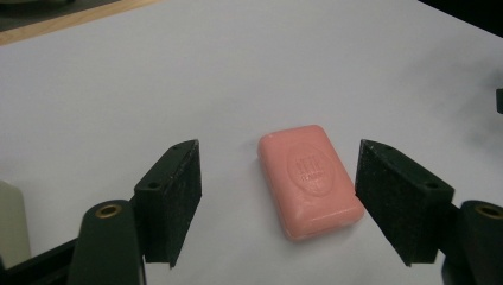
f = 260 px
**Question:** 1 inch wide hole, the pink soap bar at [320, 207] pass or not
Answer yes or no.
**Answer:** no

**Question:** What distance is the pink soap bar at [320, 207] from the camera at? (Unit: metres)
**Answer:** 0.160 metres

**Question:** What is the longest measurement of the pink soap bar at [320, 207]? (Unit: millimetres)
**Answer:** 75 millimetres

